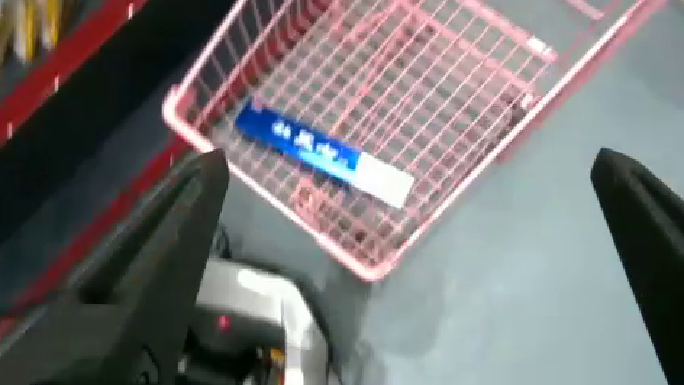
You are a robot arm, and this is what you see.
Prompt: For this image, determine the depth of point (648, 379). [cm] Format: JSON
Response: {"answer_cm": 110.3}

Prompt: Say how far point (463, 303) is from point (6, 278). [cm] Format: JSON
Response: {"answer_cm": 113.3}

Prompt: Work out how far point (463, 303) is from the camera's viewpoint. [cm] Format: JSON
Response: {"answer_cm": 116.3}

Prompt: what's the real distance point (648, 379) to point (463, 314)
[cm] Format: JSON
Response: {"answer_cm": 46.4}

